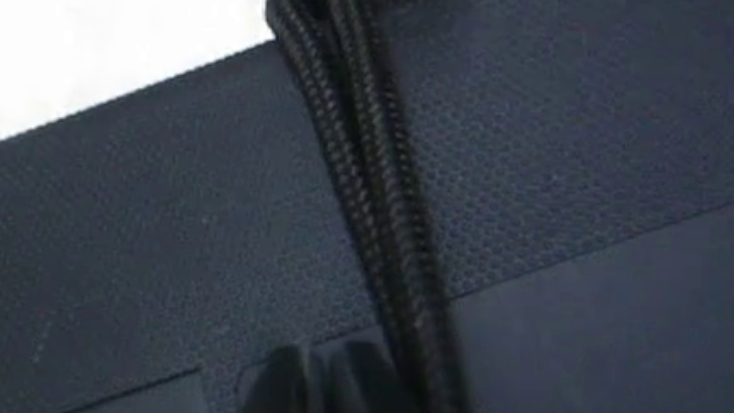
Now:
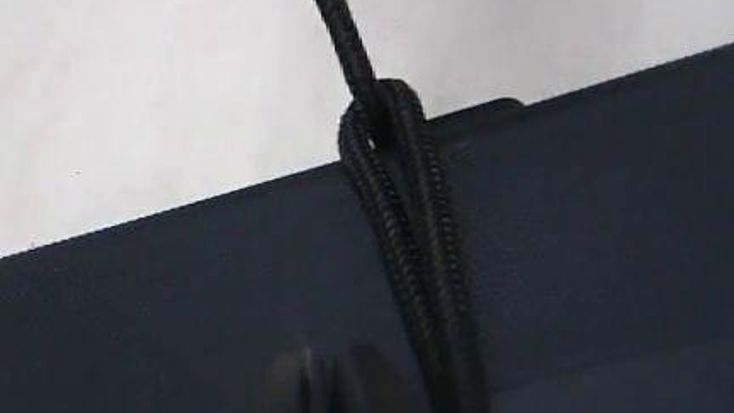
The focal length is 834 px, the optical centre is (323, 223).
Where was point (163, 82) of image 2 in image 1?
out of view
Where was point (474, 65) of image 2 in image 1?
out of view
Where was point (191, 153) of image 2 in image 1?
[101, 44]
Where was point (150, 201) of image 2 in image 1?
[57, 101]
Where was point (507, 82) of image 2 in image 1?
out of view
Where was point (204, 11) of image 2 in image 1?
out of view
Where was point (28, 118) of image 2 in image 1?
out of view
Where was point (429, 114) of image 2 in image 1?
out of view
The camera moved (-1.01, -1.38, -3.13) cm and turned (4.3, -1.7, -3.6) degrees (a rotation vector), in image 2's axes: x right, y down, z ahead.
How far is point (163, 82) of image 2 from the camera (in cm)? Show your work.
In image 1: out of view, so can't triangulate
Depth by eye ≈ 29.9 cm
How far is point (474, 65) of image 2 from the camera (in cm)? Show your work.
In image 1: out of view, so can't triangulate
Depth by eye ≈ 26.5 cm
